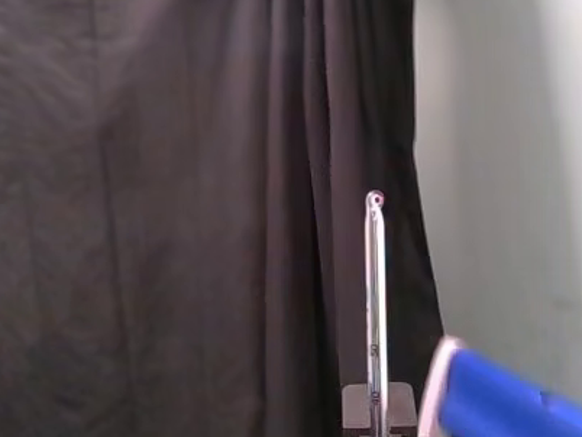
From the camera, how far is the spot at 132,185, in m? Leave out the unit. 1.234
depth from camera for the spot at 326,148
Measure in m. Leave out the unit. 1.017
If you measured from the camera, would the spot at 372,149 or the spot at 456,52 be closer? spot at 372,149
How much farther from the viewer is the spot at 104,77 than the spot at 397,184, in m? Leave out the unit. 0.194
